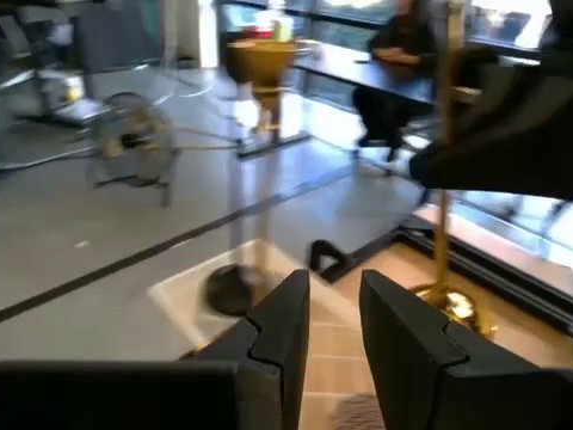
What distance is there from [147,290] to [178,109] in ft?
7.90

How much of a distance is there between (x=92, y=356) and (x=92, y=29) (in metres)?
3.11

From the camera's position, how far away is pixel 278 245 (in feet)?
6.79

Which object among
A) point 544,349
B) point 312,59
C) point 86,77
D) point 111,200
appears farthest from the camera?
point 86,77

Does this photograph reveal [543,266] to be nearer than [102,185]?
Yes

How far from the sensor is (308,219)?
2316mm

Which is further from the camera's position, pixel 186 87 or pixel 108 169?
pixel 186 87

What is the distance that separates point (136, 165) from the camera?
239.6cm

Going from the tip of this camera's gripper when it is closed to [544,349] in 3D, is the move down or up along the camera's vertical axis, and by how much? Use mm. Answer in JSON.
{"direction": "down", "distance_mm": 170}

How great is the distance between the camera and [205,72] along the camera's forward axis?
179.89 inches

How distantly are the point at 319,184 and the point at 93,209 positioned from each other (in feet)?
4.67

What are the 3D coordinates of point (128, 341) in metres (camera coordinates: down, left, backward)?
(0.482, 0.604, -1.484)

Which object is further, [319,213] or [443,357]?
[319,213]

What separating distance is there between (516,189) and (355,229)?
2.08 m

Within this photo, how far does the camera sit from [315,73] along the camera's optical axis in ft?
7.43

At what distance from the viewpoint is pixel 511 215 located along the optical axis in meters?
2.41

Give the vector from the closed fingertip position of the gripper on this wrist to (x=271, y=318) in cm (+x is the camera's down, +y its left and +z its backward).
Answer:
(0.0, 1.6, 3.5)

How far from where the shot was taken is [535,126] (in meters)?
0.17

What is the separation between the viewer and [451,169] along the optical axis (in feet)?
0.61

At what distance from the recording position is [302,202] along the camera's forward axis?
8.128 ft

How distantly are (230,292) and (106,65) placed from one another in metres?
4.04

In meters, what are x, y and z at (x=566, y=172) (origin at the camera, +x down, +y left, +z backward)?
(-0.020, -0.132, -0.177)

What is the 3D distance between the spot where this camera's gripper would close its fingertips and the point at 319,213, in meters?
2.28

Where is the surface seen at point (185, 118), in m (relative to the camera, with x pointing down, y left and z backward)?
(-0.859, 0.900, -3.489)

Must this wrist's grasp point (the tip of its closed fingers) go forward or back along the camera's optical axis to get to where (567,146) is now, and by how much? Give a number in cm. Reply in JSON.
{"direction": "forward", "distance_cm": 6.2}

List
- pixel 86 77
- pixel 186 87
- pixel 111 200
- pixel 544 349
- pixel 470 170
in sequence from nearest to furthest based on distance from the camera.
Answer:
pixel 470 170
pixel 544 349
pixel 111 200
pixel 86 77
pixel 186 87

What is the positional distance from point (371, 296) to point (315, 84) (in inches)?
160.18
